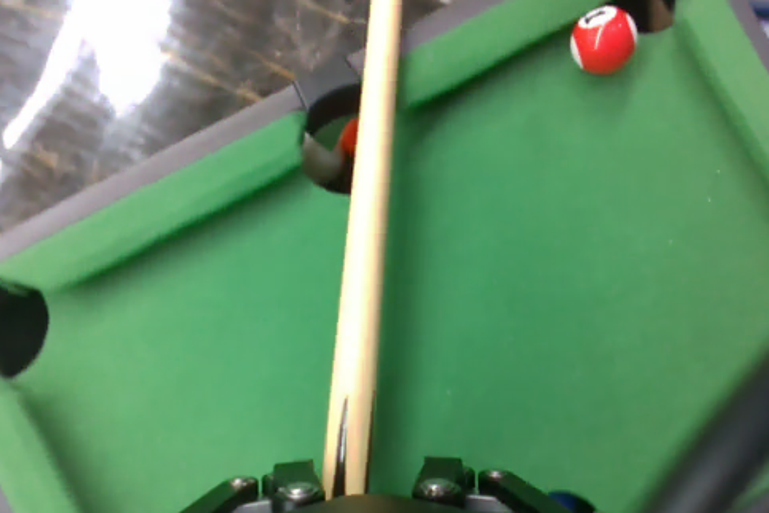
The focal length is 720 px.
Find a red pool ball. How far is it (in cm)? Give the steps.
Location: (604, 37)
Endpoints: (571, 40), (636, 40)
Size in pixels = 636 - 571 = 65 px
True size ~ 2.5 cm
Depth = focal length * true size / size in pixels = 720 * 2.5 / 65 = 27.7 cm
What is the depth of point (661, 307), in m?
0.290
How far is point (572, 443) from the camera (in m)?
0.281
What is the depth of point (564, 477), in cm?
27.9
